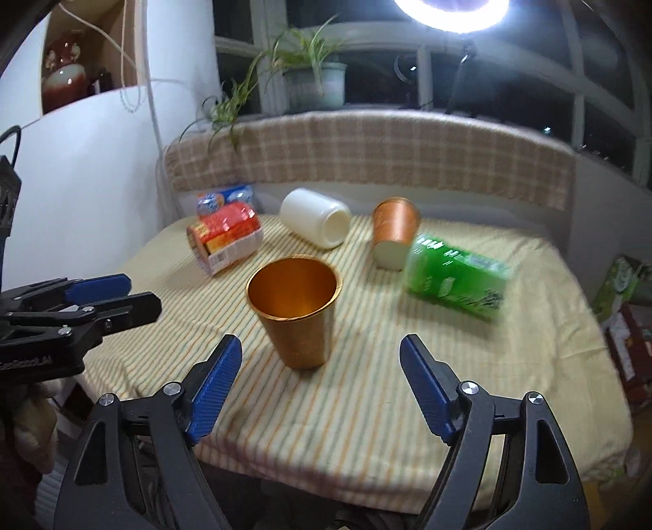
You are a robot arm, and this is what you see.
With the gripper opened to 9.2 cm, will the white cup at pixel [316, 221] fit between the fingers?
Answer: Yep
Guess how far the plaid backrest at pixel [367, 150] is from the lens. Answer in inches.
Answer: 15.7 in
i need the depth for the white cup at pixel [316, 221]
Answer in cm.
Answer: 34.0 cm
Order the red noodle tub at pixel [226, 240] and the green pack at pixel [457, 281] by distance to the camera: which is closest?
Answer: The green pack
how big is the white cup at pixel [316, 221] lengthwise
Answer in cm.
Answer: 11.5 cm
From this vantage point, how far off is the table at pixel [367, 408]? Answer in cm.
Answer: 17.9 cm
